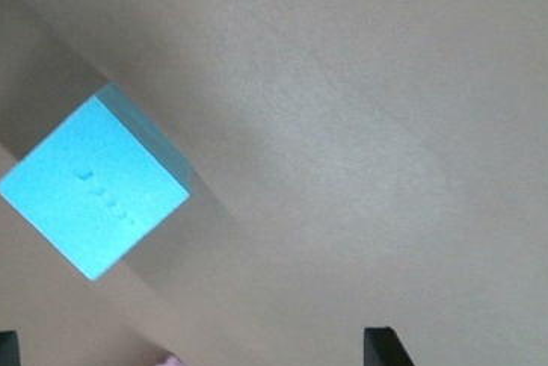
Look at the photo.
If we cropped this photo down to only its right half, would the light blue block @ <104, 177> still be in it? Answer: no
Which side of the image centre is crowded by the light blue block @ <104, 177>, left or right? Answer: left
